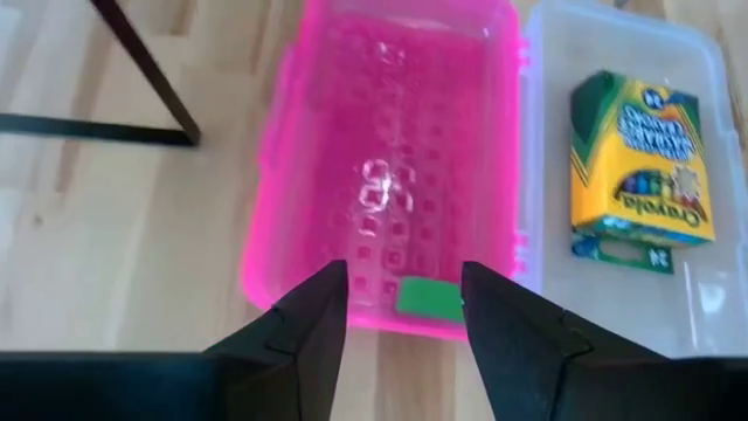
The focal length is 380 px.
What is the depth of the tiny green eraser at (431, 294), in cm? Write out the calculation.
True size ≈ 1.9 cm
Edges: (428, 317), (434, 281)
Size in the image = √((434 − 428)² + (317 − 281)²) = 36 px
Distance from the camera = focal length × true size / size in the image = 380 × 1.9 / 36 = 20.1 cm
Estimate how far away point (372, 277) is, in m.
0.209
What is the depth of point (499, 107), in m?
0.244
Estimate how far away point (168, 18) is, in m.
0.245
